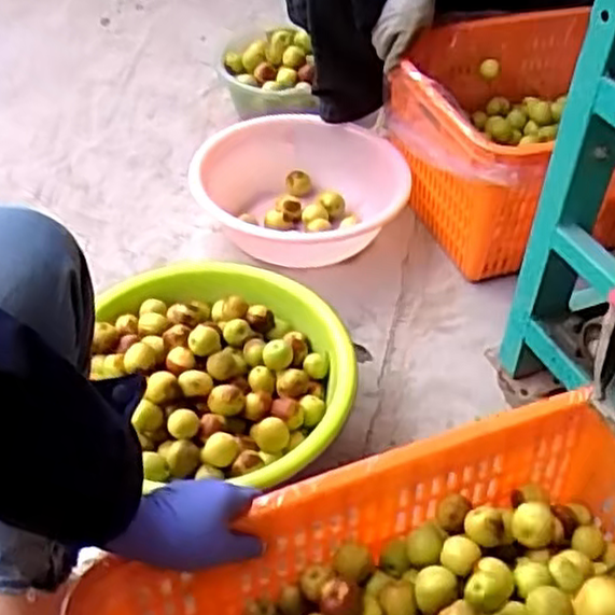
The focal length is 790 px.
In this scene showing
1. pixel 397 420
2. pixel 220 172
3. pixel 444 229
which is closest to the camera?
pixel 397 420

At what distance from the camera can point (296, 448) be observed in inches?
33.50

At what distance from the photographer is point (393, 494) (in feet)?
2.23

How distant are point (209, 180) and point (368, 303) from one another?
0.41 m

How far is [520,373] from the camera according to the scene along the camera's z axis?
3.033ft

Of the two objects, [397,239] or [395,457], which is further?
[397,239]

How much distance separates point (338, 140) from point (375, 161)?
0.274 ft

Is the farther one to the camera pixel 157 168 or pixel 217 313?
pixel 157 168

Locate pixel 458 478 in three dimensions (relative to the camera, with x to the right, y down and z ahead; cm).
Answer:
(13.6, 15.4, 70.9)

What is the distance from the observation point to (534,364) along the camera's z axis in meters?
0.91

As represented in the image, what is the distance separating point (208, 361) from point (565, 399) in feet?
1.29

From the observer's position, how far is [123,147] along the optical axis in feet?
4.67

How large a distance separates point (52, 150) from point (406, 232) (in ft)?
2.18

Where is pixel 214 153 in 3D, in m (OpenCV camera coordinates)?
(-0.162, -0.270, 1.381)

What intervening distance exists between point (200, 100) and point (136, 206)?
381 millimetres

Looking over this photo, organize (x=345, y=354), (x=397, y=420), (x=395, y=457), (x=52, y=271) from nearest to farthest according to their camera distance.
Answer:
(x=52, y=271) < (x=395, y=457) < (x=345, y=354) < (x=397, y=420)

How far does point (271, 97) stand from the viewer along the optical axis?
1.39m

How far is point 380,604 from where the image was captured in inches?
25.49

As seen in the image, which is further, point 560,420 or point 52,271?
point 560,420

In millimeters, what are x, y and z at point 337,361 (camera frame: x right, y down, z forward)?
(35, 63, 920)

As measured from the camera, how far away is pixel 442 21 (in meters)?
1.27

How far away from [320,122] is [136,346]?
22.74 inches

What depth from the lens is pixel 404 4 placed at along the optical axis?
1.25 meters
